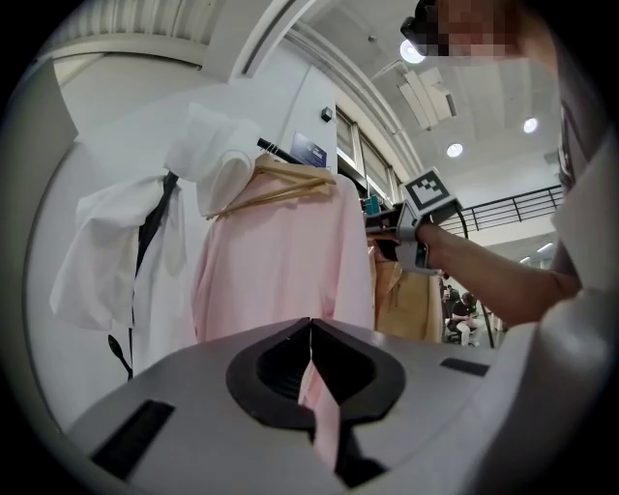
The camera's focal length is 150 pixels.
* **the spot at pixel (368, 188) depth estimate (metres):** 1.990
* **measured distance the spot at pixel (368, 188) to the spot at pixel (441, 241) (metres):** 2.114
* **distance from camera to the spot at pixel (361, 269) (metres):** 0.188
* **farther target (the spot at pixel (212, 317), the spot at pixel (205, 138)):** spot at pixel (212, 317)
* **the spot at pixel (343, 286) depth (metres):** 0.177
